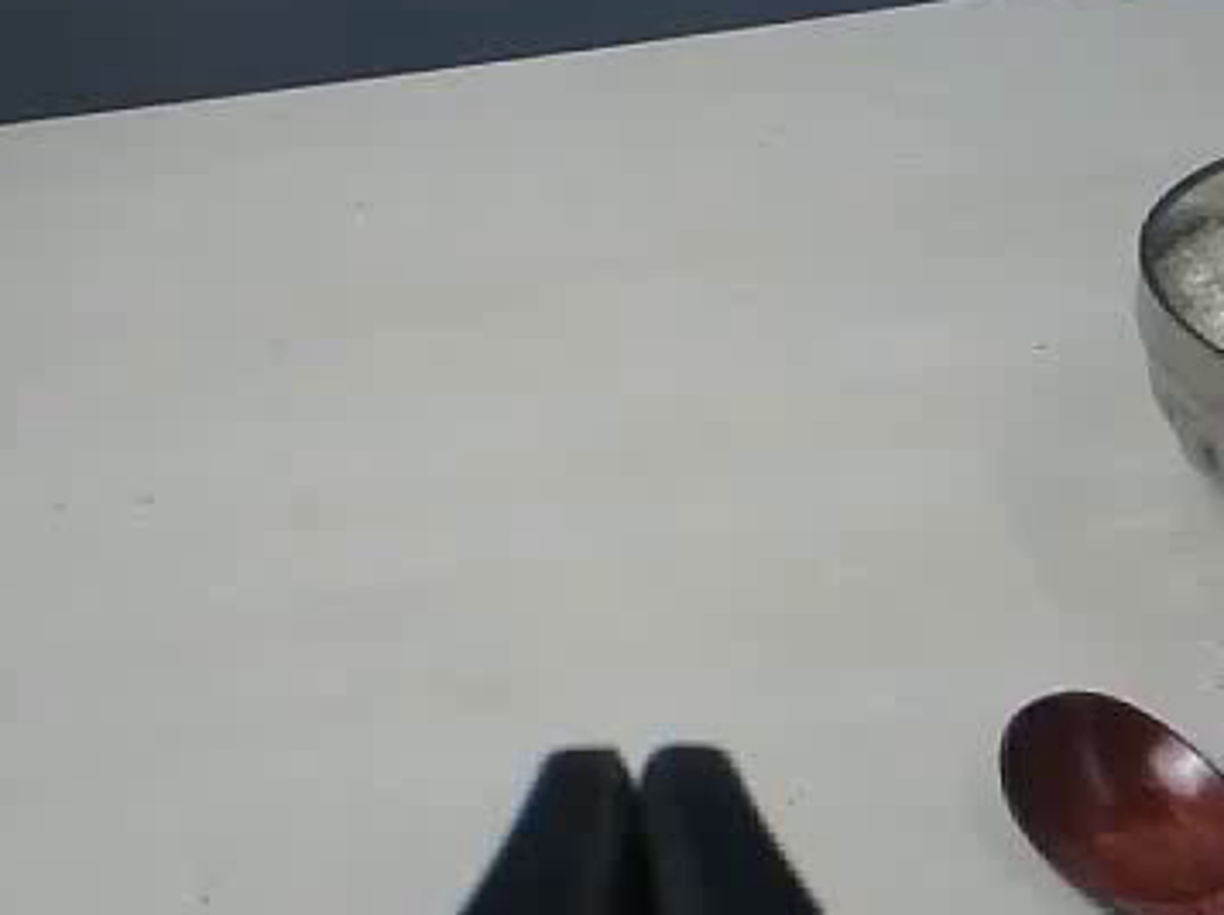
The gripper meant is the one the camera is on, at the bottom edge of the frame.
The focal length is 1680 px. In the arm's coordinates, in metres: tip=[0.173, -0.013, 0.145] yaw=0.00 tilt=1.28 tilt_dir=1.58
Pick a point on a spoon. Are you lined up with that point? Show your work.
Spoon: pixel (1119, 803)
Spot straight below the gripper: below the image
Gap right in the image ≈ 0.090 m
Gap up in the image ≈ 0.139 m
Image right, in the arm's axes = (cos(yaw), sin(yaw)) = (cos(0.00), sin(0.00)) = (1.000, 0.000)
Image up, in the arm's axes = (-sin(yaw), cos(yaw)) = (0.000, 1.000)
Move = gap right × image right + gap up × image up = 0.090 × (1.000, 0.000) + 0.139 × (0.000, 1.000) = (0.090, 0.139) m
Target = tip + move = (0.173, -0.013) + (0.090, 0.139) = (0.263, 0.126) m
Distance to move = √(0.090² + 0.139²) = 0.166 m
Lined up (within 0.02 m)? 0.166 ≥ 0.02, so no
